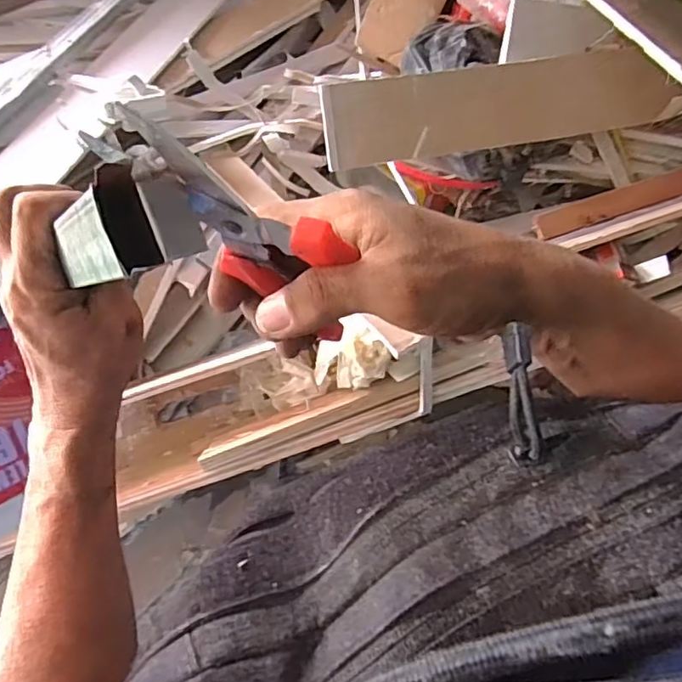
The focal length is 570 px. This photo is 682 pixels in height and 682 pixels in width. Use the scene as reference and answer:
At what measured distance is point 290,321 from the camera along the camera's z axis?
23.5 centimetres

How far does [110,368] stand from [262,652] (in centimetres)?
18.4

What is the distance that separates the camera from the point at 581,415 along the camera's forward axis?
23.0cm

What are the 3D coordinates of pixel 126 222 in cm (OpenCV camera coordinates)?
(-7.5, -4.2, 19.8)

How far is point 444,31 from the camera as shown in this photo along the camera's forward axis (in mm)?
776

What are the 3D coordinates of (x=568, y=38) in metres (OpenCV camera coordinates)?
(0.294, -0.391, 0.712)

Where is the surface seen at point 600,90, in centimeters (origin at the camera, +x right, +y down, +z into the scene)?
(34.8, -33.7, 74.8)

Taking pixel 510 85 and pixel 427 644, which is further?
pixel 510 85

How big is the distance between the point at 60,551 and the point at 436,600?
0.715 feet

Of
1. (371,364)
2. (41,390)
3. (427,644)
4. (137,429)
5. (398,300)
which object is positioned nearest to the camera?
(427,644)

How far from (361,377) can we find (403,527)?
468mm

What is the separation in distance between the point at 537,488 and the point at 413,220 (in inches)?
4.44

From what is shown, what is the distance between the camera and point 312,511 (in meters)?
0.232

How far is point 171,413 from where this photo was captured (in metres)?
0.938

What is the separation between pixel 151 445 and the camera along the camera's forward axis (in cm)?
84.0

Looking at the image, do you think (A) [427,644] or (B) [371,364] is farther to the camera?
(B) [371,364]

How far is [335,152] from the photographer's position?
696mm

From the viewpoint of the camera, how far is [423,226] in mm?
234

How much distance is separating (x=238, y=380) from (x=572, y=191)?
0.613 metres

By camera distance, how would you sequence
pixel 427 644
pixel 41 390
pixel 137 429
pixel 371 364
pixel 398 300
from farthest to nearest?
pixel 137 429 → pixel 371 364 → pixel 41 390 → pixel 398 300 → pixel 427 644

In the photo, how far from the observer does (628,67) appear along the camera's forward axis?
72.0cm

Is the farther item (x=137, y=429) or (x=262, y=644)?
(x=137, y=429)
